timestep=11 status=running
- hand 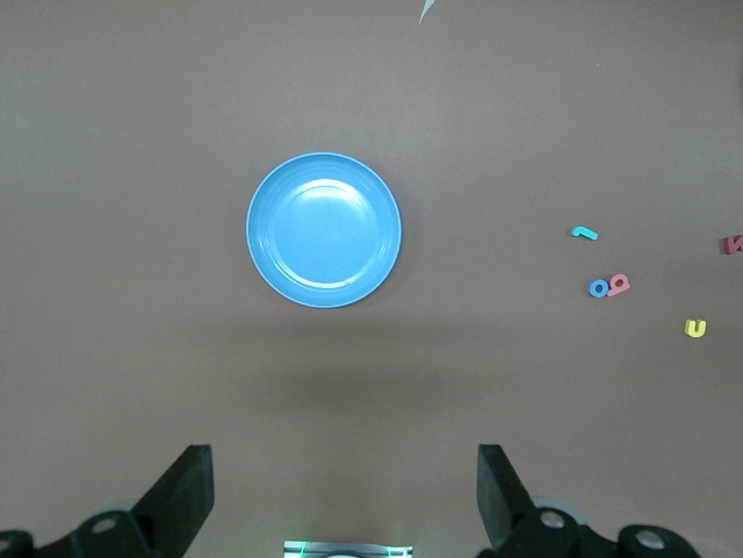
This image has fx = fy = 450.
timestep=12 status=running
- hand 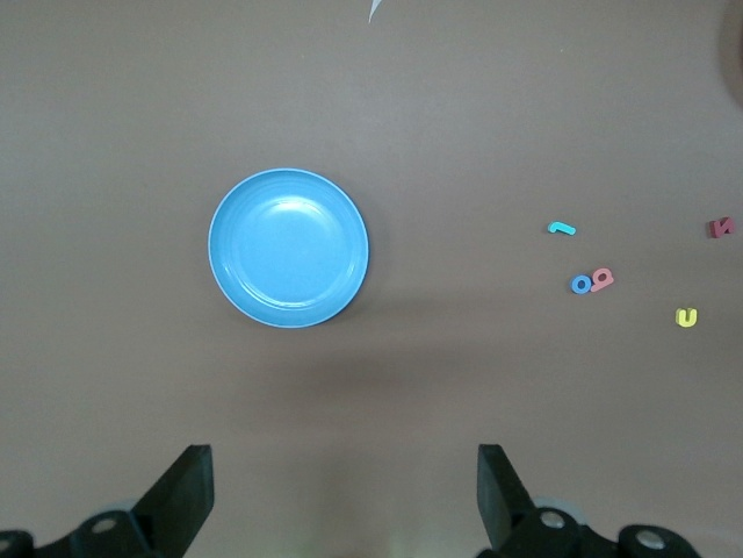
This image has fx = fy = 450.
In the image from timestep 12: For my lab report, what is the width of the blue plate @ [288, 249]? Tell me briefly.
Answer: The blue plate @ [288, 249] has a width of 20cm.
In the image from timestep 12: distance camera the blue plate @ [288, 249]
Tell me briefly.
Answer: The camera sees the blue plate @ [288, 249] at a depth of 57cm.
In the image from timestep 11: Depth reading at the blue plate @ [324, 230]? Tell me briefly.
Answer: The depth of the blue plate @ [324, 230] is 59cm.
